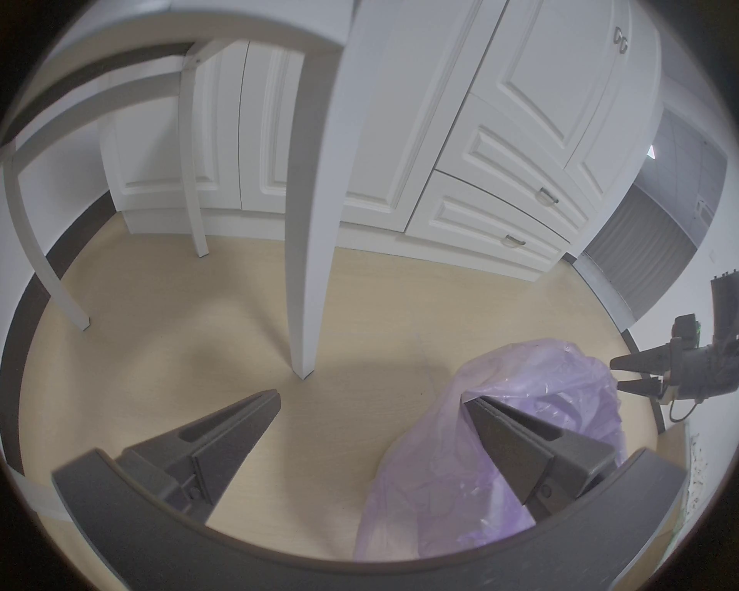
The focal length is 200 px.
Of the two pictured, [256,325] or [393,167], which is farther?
[393,167]

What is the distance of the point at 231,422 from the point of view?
0.056m

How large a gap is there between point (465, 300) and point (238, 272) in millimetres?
584

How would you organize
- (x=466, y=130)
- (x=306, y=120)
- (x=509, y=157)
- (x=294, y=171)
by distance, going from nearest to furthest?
(x=306, y=120), (x=294, y=171), (x=466, y=130), (x=509, y=157)

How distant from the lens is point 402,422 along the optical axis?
0.939 feet

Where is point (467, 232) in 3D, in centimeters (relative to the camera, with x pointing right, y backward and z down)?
(28.4, -52.9, -18.6)

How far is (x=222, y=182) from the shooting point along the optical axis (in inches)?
12.84

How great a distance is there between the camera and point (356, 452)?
0.787 ft

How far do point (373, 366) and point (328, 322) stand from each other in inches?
4.65

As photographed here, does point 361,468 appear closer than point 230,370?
Yes

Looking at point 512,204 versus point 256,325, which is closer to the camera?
point 256,325

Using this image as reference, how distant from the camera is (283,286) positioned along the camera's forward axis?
15.64 inches

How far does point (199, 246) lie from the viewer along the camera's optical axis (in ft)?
1.170

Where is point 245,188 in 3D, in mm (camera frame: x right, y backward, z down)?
(-263, -350, -229)

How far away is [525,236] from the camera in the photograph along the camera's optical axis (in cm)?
55.9

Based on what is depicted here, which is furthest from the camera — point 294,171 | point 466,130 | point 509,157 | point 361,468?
point 509,157

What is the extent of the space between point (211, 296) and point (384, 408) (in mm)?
379

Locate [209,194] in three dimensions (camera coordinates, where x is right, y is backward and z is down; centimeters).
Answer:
(-35.2, -33.6, -22.4)

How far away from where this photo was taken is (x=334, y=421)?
0.859 feet

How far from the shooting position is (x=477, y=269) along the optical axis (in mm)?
679

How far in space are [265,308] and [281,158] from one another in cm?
29.5

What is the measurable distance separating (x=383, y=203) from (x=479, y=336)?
0.404 meters

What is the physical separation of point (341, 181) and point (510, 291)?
0.806m
